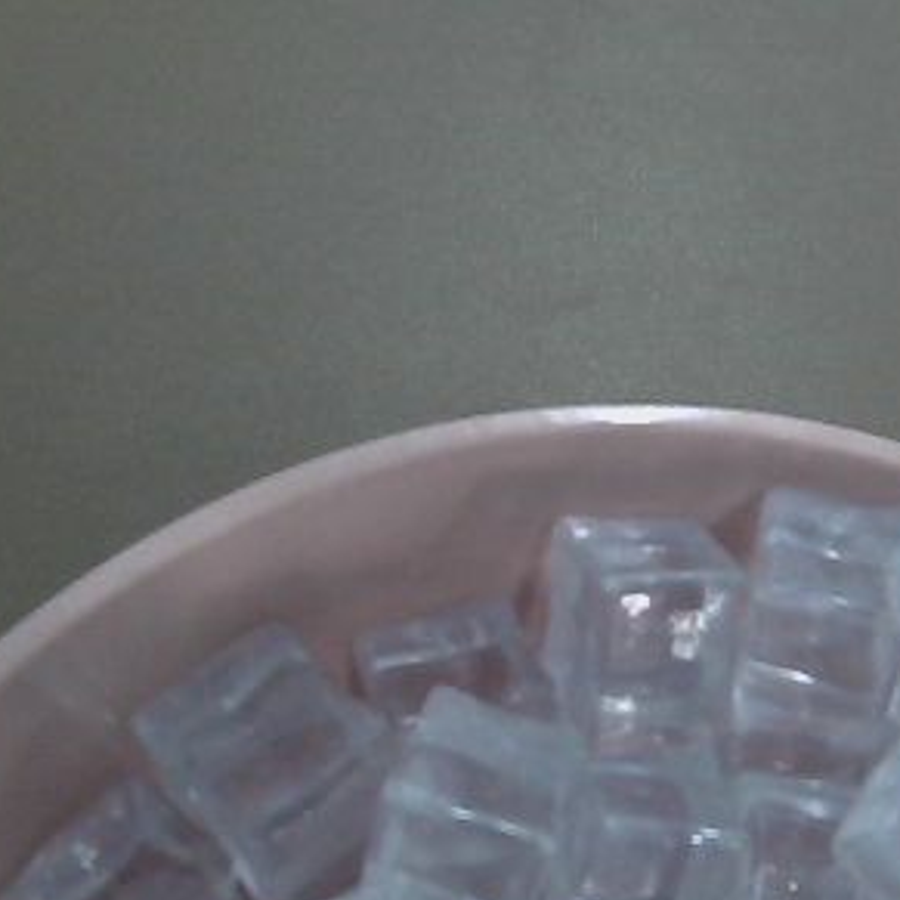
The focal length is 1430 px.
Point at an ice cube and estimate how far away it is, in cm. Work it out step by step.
Position in the image: (267, 753)
Edges: (204, 666), (356, 853)
Size in the image = sqrt((356 - 204)^2 + (853 - 666)^2) = 241 px
Actual size ≈ 2.9 cm
Distance from the camera = focal length * actual size / size in the image = 1430 * 2.9 / 241 = 17.2 cm
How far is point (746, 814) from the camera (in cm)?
17.8
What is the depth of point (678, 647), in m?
0.178
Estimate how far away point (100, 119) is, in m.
0.289
